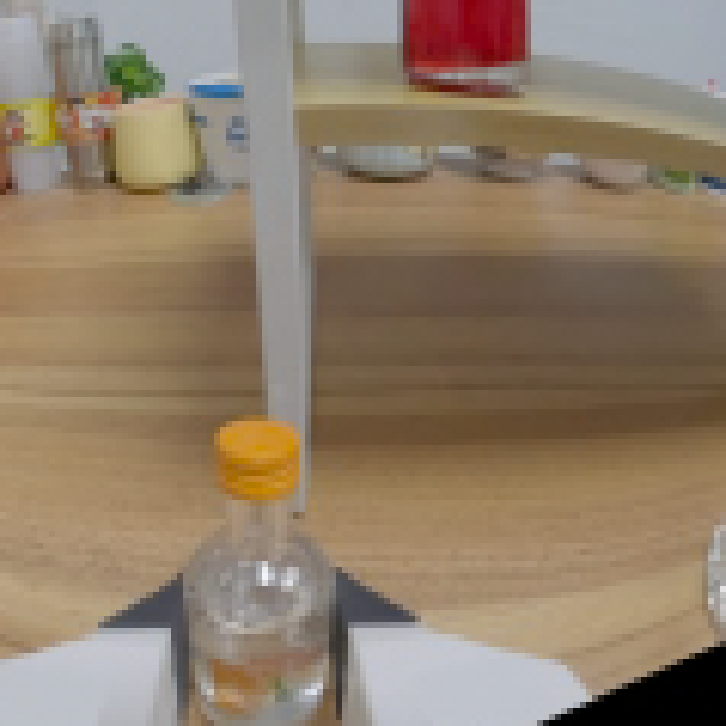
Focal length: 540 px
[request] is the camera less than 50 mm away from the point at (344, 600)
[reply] Nope.
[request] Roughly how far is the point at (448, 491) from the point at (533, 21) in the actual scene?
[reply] 2027 mm.
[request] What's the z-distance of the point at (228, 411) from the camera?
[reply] 260 mm.
